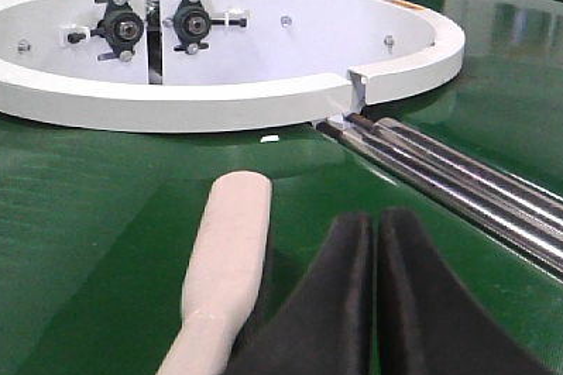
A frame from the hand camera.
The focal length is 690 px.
From the hand's current position, the broom located at [222, 265] is to the left.
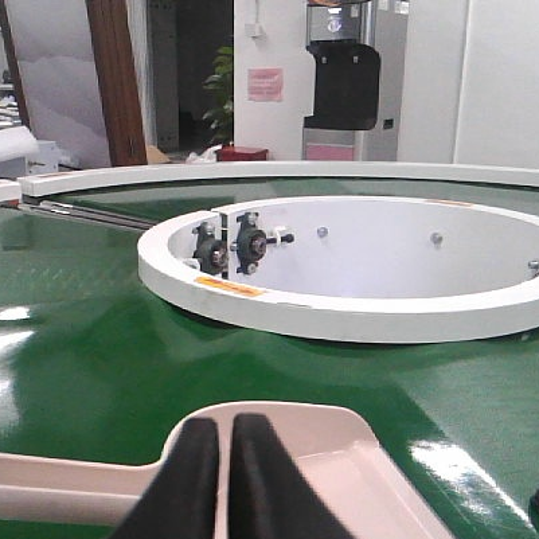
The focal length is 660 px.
From the hand's current position, the dustpan located at [356, 496] is to the right.
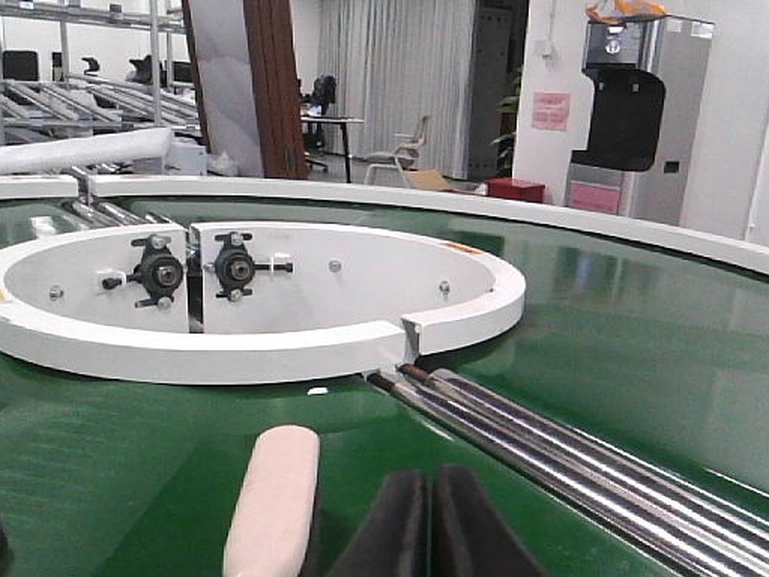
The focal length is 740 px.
From the hand's current position, the broom located at [272, 519] is to the left.
